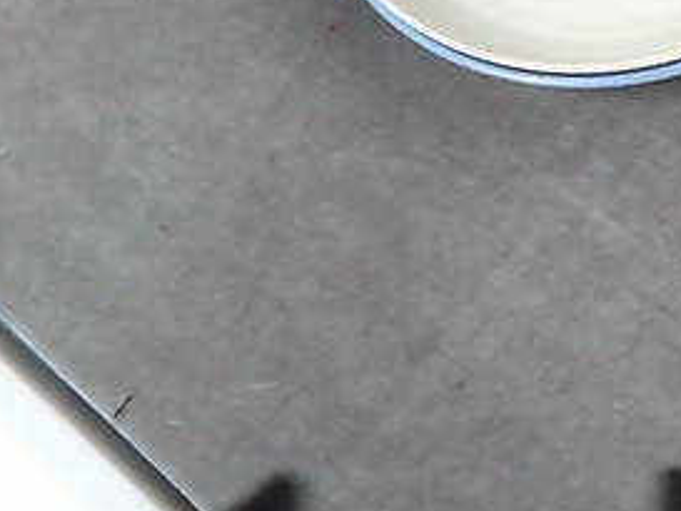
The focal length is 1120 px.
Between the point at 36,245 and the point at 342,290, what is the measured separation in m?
0.116

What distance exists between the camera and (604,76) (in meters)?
0.306

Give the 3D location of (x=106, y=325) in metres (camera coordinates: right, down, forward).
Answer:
(-0.076, 0.023, 0.383)

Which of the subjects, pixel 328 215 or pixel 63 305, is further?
pixel 63 305

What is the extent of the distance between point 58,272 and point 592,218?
7.22 inches

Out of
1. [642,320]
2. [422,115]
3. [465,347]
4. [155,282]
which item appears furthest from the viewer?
[155,282]

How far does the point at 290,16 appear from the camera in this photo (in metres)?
0.378

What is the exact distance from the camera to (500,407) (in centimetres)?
32.1

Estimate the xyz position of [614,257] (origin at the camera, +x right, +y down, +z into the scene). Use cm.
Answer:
(7.9, 0.1, 31.6)

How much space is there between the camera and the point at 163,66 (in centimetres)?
39.5

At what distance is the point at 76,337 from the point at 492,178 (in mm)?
150

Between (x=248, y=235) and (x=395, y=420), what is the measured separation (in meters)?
0.079

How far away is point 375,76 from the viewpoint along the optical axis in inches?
14.23

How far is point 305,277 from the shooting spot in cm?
35.6

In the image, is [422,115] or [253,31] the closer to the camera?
[422,115]

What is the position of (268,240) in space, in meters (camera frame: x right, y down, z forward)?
(-0.023, -0.005, 0.364)

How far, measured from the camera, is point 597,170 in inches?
12.75

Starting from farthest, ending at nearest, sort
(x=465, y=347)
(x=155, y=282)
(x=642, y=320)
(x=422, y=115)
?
1. (x=155, y=282)
2. (x=422, y=115)
3. (x=465, y=347)
4. (x=642, y=320)

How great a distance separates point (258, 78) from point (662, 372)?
16.6cm

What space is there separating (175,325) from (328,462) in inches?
2.77

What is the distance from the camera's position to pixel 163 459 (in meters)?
0.363

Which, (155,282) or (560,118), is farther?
(155,282)

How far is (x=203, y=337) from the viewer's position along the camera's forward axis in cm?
36.7
